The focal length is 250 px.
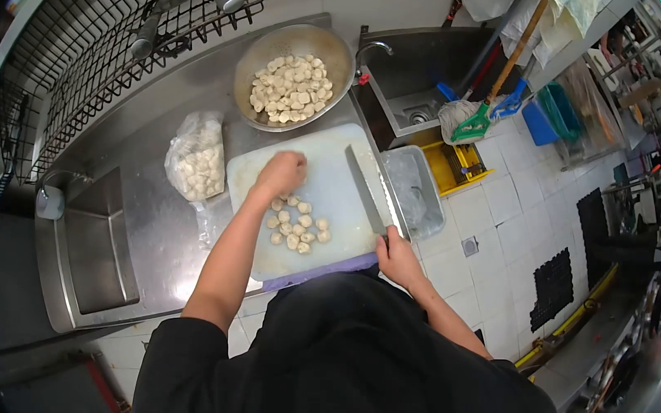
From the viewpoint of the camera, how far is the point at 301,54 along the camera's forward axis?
657mm

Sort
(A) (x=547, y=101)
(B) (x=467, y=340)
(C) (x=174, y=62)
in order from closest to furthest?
(B) (x=467, y=340) < (C) (x=174, y=62) < (A) (x=547, y=101)

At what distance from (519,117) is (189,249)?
2346 millimetres

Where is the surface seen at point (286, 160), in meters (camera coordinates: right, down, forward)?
(-0.088, -0.092, 0.497)

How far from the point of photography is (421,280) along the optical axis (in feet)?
1.541

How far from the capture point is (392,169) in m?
1.054

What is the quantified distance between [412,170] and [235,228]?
2.787 ft

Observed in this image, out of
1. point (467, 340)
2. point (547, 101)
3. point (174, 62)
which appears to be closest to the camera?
point (467, 340)

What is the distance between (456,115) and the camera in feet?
2.675

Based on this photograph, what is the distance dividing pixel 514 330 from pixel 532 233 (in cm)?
74.6

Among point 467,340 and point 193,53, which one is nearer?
point 467,340

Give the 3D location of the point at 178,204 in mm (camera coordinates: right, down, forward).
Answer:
(-459, -5, 664)

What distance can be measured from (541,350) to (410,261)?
1789 millimetres

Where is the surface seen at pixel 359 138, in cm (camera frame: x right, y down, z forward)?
(7.7, -18.1, 65.3)

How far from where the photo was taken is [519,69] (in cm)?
72.6

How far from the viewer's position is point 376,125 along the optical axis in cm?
106.8

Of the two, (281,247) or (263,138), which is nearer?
(281,247)

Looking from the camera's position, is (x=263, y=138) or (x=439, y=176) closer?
(x=263, y=138)

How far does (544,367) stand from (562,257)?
972mm

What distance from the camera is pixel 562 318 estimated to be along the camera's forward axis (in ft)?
4.133

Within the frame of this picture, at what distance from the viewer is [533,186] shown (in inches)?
58.59

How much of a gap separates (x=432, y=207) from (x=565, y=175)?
163.4 cm

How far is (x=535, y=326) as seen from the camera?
1314 mm
